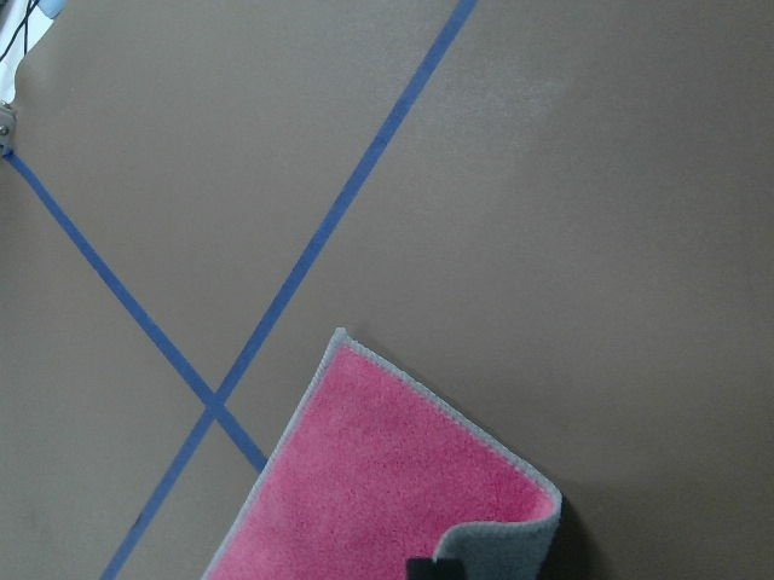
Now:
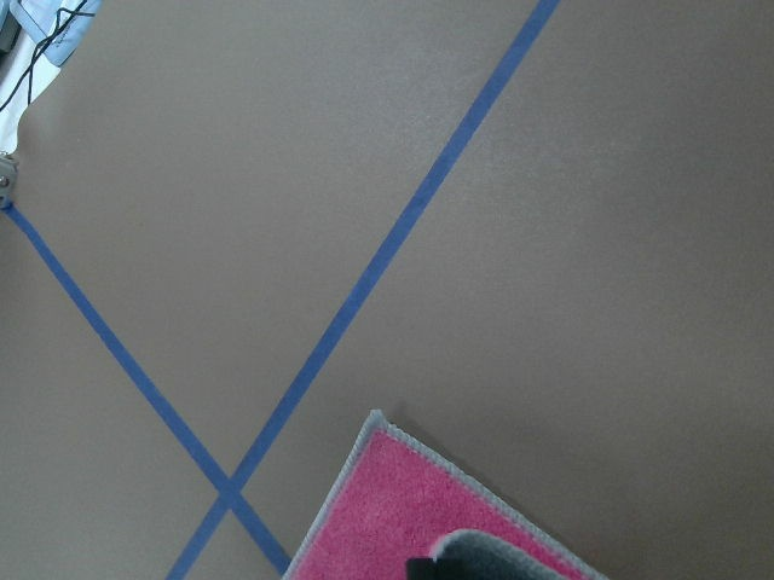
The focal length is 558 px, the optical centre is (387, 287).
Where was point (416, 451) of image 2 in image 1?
[374, 362]
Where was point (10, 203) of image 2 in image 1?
[10, 150]
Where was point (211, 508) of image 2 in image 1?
[199, 419]
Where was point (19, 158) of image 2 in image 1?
[17, 108]
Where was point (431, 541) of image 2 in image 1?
[385, 439]
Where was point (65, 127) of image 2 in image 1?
[59, 77]
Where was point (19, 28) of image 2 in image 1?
out of view
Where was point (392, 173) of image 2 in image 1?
[357, 115]
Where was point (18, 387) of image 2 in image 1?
[26, 321]
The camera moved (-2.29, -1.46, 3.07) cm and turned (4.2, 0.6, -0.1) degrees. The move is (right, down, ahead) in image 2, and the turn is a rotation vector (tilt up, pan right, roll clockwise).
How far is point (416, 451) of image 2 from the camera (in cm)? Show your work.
In image 1: (374, 362)
Lens distortion: small
Without the rotation = (374, 362) rotated by (-4.2, -0.6, 0.1) degrees = (368, 404)
Disparity in x = 368 − 416 = -48 px
Pixels from centre = 368 − 387 = -19 px
Depth = (focal length × move right − pixels from centre × move ahead) / disparity = (558 × (-2.29) − (-19) × 3.07) / (-48) = (-1277.82 − (-58.33)) / (-48) = -1219.49 / (-48) = 25.4 cm
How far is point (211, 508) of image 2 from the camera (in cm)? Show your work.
In image 1: (199, 419)
Lens distortion: small
Without the rotation = (199, 419) rotated by (-4.2, -0.6, 0.1) degrees = (188, 463)
Disparity in y = 463 − 508 = -45 px
Pixels from centre = 463 − 287 = 176 px
Depth = (focal length × move down − pixels from centre × move ahead) / disparity = (558 × (-1.46) − 176 × 3.07) / (-45) = (-814.68 − 540.32) / (-45) = -1355 / (-45) = 30.1 cm
